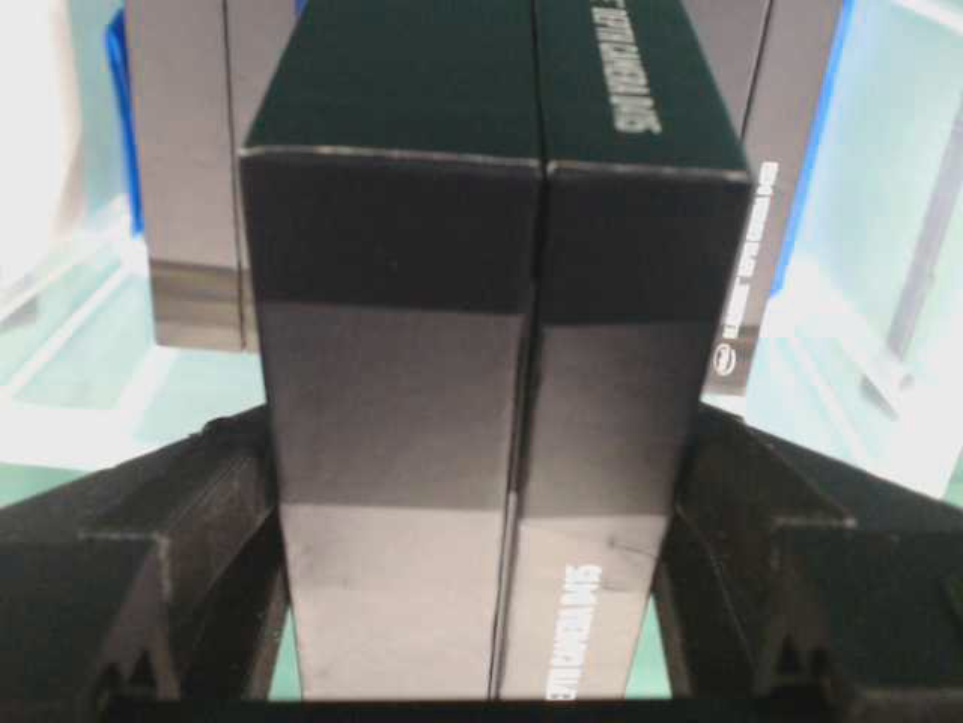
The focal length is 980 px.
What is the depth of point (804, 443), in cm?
34.7
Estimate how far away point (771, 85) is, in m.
0.294
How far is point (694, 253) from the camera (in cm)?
10.4
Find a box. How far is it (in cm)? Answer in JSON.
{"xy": [393, 164], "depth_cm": 9.7}
